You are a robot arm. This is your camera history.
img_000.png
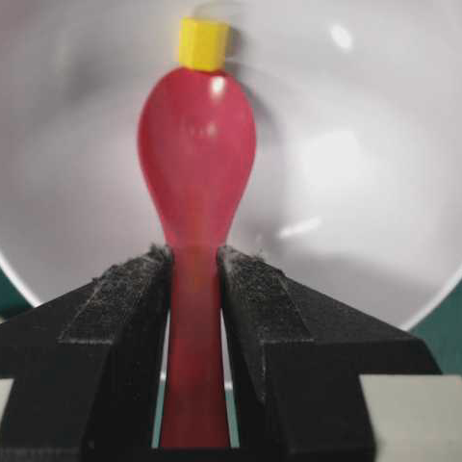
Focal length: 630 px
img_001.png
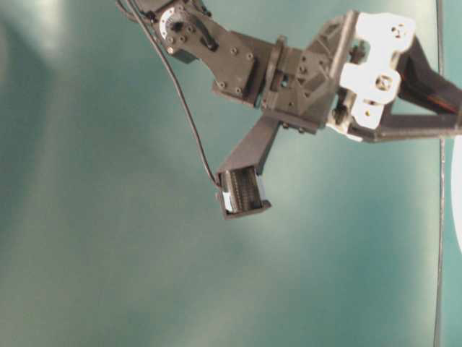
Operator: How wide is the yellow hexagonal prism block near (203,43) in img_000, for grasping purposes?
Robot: Best guess: 1.5 cm.
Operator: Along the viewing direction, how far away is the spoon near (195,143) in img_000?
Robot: About 18.6 cm from the camera.
